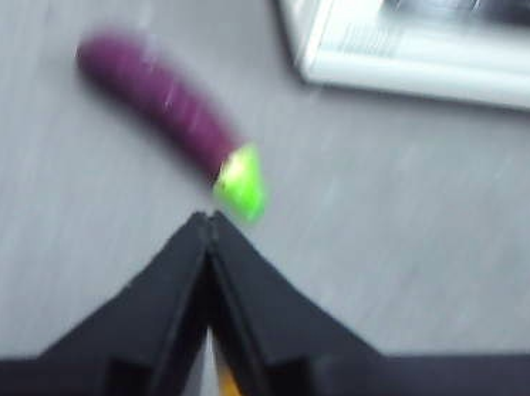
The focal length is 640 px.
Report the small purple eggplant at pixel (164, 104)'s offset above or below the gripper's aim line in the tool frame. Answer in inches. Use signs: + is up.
-2.4

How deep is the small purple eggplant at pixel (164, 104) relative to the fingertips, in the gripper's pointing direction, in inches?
9.8

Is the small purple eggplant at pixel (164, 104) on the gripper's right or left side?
left

